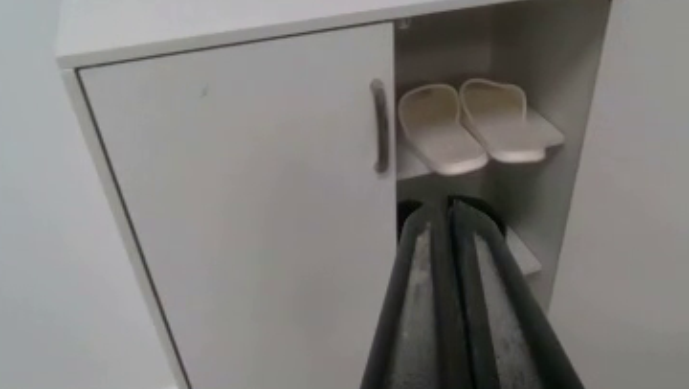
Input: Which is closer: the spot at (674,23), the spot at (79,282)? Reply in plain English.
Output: That's the spot at (674,23).
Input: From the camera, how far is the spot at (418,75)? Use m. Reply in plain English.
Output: Maybe 0.876 m.
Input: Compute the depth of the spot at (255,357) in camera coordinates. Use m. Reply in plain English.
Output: That's 0.670 m.
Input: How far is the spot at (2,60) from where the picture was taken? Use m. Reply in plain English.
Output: 0.722 m.
